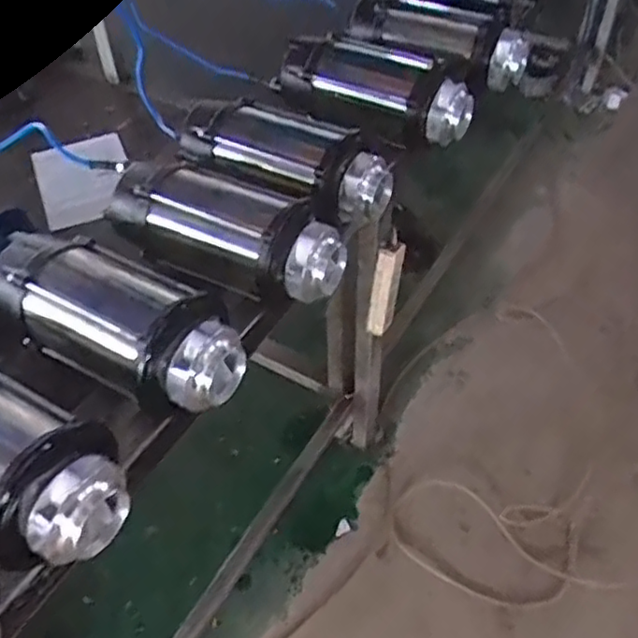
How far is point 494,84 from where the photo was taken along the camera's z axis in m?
1.18

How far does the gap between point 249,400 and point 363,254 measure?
59.3 cm

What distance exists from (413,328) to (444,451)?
0.48m

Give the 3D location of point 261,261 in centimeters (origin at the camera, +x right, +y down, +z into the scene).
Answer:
(-6.8, -6.8, 79.4)

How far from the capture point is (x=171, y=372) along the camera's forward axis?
687mm

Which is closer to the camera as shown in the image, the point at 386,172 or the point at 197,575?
the point at 386,172

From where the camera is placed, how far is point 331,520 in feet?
5.34

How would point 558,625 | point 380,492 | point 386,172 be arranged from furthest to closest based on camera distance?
point 380,492 → point 558,625 → point 386,172

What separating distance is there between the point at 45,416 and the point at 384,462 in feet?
3.65

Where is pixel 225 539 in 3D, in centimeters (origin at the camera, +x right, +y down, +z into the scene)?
(-21.1, 49.9, 151.8)

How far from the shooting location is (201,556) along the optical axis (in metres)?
1.47

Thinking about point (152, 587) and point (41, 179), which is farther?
point (152, 587)

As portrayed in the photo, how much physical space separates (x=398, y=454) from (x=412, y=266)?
625 millimetres

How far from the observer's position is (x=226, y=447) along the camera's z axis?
1615mm

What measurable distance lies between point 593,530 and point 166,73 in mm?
1322

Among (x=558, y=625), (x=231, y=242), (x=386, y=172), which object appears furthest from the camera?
(x=558, y=625)

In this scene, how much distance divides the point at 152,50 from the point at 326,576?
112.2cm

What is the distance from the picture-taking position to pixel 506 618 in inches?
54.22

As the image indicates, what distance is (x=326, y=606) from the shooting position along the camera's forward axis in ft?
4.56

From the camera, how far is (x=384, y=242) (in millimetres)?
1168

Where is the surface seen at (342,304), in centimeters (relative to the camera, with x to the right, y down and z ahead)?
(4.8, -2.9, 134.7)

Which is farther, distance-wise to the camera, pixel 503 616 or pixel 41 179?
pixel 503 616

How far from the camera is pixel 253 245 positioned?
79.9 centimetres
